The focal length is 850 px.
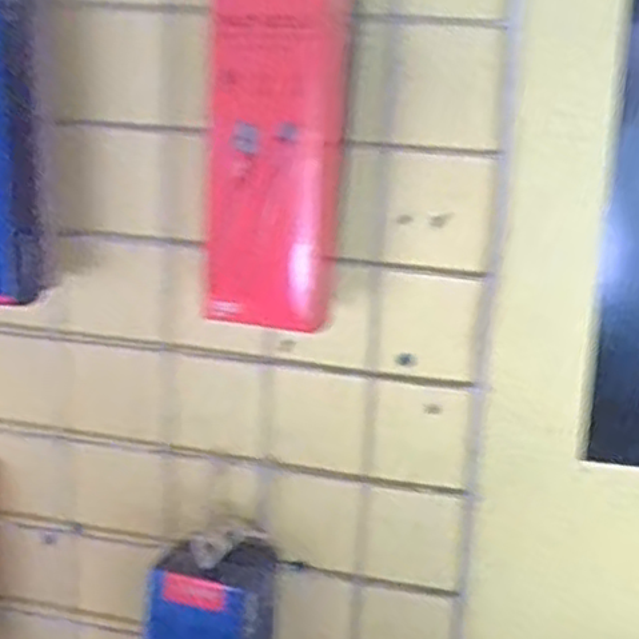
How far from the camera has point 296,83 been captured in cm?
34.8

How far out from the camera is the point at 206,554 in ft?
1.38

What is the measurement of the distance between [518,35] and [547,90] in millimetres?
28

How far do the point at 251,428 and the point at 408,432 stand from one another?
0.278 ft

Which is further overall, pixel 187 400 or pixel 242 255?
pixel 187 400

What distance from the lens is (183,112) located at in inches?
17.03

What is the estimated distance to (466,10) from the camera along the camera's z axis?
0.39 meters

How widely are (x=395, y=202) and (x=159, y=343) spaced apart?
0.15 m

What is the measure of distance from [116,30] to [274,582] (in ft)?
0.97

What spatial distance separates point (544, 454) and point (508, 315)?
0.07m

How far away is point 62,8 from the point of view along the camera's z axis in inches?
16.94

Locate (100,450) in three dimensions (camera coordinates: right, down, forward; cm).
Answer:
(-12.1, 7.2, 47.1)

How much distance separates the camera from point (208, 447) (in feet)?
1.53

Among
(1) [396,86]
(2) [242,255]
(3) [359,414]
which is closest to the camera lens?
(2) [242,255]

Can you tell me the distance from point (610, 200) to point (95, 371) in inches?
10.99

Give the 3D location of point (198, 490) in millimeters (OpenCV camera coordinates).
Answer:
(-68, 96, 477)

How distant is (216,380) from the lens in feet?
1.49

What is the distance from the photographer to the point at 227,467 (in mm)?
466

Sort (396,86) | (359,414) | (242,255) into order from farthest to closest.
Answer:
(359,414) → (396,86) → (242,255)

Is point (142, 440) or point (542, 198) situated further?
point (142, 440)

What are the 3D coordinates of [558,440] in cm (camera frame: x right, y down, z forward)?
(11.7, 6.0, 41.7)

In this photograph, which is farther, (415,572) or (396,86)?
(415,572)

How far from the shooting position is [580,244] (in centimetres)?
39.8
